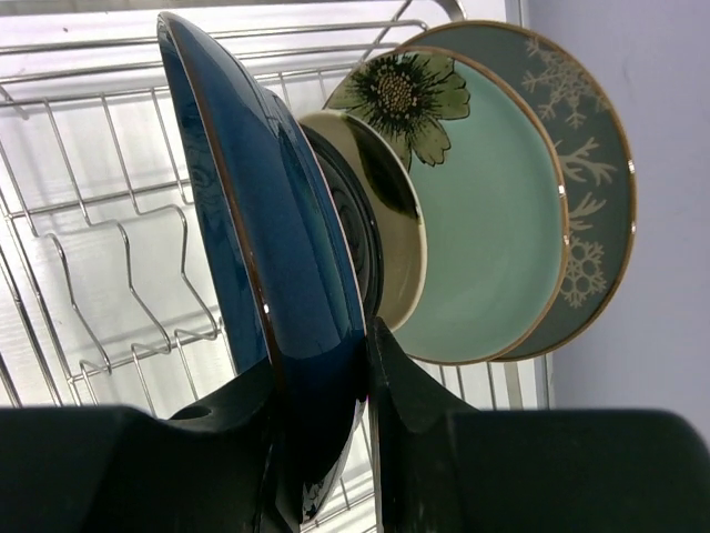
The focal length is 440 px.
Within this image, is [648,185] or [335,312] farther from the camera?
[648,185]

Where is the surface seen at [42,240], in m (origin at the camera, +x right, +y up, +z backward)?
(-0.208, 0.019, -0.286)

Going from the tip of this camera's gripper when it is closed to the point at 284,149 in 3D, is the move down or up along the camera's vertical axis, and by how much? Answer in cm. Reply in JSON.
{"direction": "up", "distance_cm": 4.6}

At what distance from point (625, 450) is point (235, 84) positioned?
95mm

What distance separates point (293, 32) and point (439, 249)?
212mm

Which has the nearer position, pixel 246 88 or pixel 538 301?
pixel 246 88

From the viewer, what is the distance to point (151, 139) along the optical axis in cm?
30.8

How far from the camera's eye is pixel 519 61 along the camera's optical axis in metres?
0.229

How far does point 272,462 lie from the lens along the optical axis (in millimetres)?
71

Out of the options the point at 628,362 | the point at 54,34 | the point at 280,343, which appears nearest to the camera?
the point at 280,343

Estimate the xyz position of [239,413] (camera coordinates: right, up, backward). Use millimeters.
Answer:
(-20, -24, -73)

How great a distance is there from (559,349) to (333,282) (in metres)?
0.518

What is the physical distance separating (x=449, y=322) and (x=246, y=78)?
0.698 feet

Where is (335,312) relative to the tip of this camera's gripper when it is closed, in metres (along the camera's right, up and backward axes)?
(0.000, 0.010, 0.052)

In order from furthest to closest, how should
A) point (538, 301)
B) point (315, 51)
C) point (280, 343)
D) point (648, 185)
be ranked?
point (648, 185) > point (315, 51) > point (538, 301) > point (280, 343)

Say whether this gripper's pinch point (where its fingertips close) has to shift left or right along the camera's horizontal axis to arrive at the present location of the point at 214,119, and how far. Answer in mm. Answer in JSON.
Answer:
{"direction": "left", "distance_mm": 24}

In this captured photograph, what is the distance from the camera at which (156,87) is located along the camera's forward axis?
0.306m

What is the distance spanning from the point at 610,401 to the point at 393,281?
15.25 inches

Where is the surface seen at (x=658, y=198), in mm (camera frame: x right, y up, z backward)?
(280, 66, -403)

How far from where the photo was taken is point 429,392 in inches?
3.32

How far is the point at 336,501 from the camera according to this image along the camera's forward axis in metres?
0.402

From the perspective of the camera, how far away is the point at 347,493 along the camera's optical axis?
40.7 cm

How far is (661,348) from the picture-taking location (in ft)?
1.417

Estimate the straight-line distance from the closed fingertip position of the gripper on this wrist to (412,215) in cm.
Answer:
10.8

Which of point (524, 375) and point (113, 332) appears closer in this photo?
point (113, 332)

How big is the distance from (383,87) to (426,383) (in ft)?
0.751

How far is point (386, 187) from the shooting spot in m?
0.249
